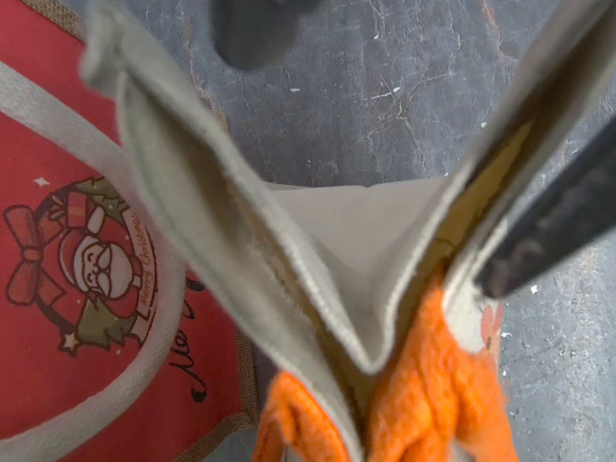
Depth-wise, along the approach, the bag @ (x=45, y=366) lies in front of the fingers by 7 cm.
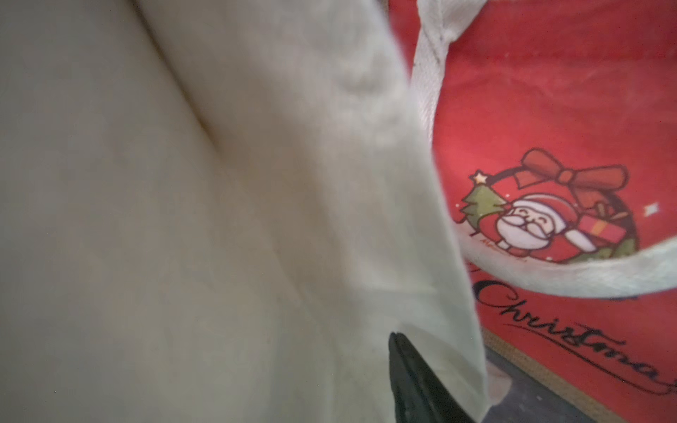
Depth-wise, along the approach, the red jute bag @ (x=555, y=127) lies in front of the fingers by 7 cm.
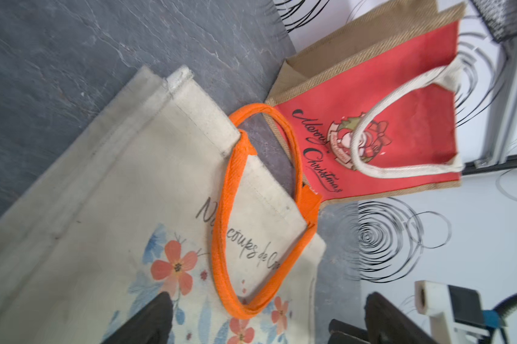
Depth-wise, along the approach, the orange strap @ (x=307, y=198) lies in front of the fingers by 25 cm.
